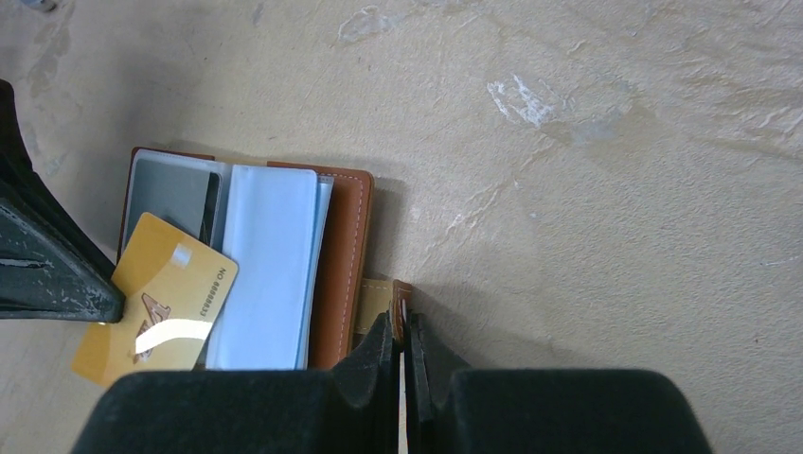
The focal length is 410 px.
(1) Should a person facing the camera turn right to look at the orange card @ (156,303)? Answer in JSON.
Solution: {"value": "yes"}
(2) Which direction, right or left, in the camera's frame, would you tell someone to slide the orange card @ (156,303) so it sits level with the gripper side to side? Answer in JSON.
Solution: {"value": "right"}
